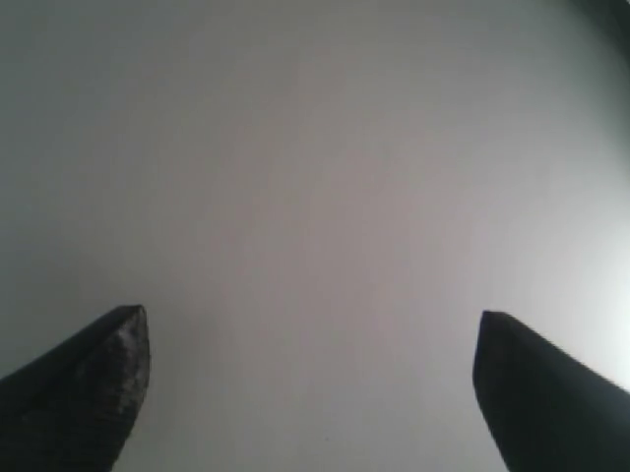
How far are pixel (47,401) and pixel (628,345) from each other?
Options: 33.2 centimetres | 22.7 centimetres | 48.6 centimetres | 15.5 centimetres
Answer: 33.2 centimetres
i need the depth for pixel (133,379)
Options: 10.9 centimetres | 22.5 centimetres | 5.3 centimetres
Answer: 10.9 centimetres
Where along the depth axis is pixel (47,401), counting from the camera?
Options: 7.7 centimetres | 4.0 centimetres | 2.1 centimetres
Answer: 7.7 centimetres
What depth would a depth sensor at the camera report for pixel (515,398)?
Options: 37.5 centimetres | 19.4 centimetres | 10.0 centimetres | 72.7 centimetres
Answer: 10.0 centimetres
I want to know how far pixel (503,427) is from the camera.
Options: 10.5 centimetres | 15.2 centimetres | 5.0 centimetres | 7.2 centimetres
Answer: 10.5 centimetres
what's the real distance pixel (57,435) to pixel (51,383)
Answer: 0.8 centimetres
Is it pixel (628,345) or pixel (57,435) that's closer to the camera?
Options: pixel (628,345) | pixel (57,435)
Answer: pixel (57,435)
